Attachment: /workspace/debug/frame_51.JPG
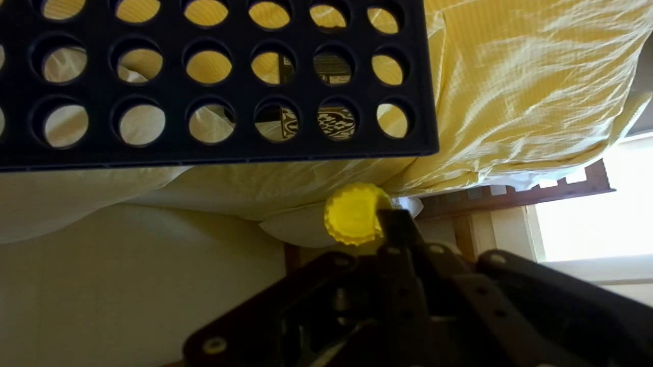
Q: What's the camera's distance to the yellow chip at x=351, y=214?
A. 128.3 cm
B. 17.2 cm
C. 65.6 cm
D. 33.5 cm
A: B
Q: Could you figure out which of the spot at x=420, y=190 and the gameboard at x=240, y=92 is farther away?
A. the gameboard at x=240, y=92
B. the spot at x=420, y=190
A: B
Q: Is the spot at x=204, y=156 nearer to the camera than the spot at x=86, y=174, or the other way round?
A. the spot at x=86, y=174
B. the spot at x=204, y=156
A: B
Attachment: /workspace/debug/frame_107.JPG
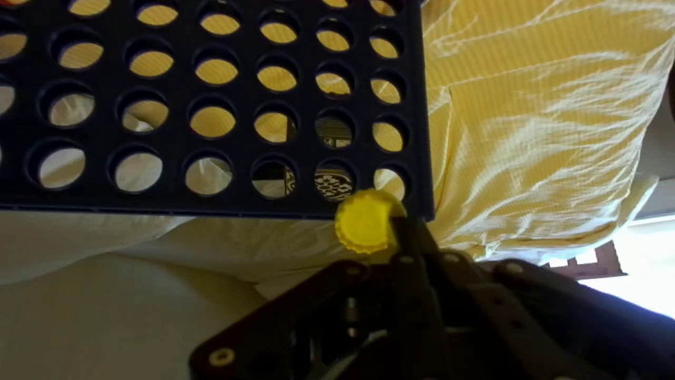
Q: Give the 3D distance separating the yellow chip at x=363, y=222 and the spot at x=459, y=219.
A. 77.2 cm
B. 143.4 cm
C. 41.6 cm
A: A
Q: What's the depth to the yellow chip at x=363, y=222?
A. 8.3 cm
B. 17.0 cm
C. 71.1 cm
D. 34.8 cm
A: B
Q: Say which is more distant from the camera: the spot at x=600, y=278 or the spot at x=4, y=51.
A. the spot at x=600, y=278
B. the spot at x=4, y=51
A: A
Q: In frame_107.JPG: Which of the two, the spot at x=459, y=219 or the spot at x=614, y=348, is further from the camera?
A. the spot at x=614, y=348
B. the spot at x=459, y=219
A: B
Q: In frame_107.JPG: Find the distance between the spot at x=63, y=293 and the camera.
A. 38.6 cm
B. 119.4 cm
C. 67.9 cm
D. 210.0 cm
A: B
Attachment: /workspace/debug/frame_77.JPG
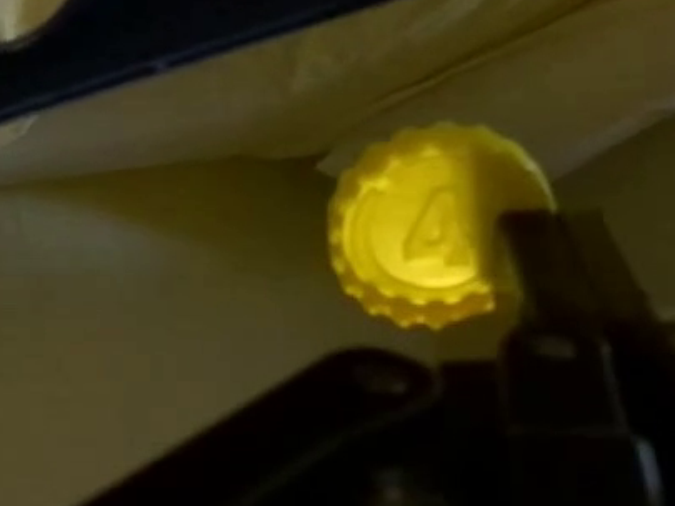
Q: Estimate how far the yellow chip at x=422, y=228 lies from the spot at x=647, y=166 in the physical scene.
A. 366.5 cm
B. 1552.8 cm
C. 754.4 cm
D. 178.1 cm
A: D
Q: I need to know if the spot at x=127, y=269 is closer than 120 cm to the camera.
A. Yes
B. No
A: B
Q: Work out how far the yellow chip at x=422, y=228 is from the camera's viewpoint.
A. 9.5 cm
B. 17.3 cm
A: B
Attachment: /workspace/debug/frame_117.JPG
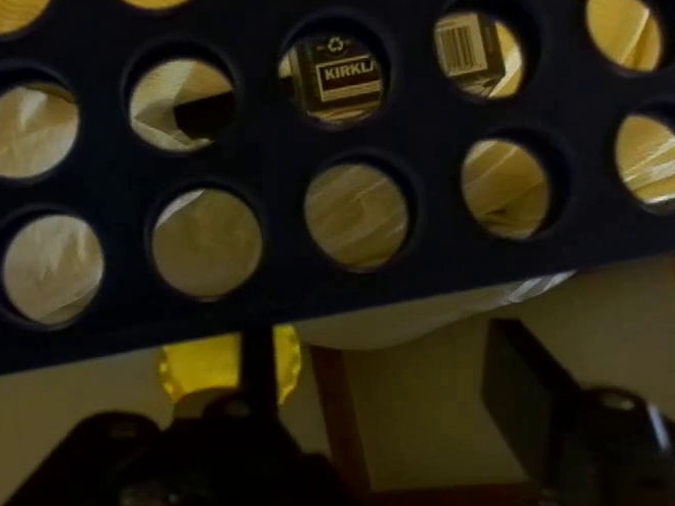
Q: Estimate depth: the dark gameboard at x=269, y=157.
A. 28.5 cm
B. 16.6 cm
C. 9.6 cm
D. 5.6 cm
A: B
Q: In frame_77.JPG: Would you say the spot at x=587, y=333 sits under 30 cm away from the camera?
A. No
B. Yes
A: B
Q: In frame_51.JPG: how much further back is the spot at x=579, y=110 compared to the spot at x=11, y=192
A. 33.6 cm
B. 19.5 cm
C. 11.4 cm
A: A
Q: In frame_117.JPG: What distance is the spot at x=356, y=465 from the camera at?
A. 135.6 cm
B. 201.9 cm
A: B
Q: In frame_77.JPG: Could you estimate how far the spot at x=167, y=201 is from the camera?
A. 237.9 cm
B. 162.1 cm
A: B
